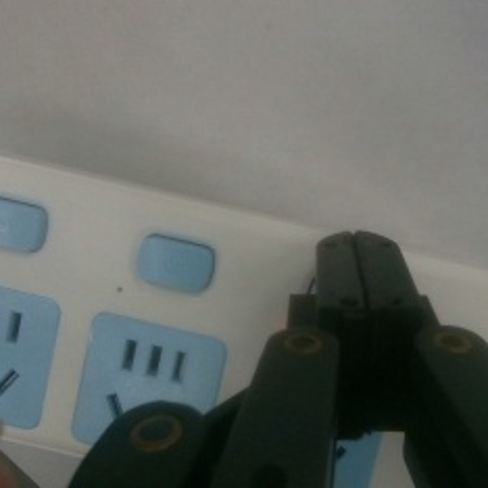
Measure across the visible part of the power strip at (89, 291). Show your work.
Actual size ~ 6.9 cm
Edges: (52, 451), (114, 183)
Size in pixels = sqrt((114 - 52)**2 + (451 - 183)**2) = 275 px
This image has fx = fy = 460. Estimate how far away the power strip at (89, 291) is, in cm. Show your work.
Distance from the camera = focal length * actual size / size in pixels = 460 * 6.9 / 275 = 11.5 cm
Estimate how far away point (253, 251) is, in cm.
11.1
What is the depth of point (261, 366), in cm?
6.7
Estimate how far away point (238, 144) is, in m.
0.136
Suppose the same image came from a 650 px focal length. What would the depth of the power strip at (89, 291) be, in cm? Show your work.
Distance from the camera = focal length * actual size / size in pixels = 650 * 6.9 / 275 = 16.3 cm
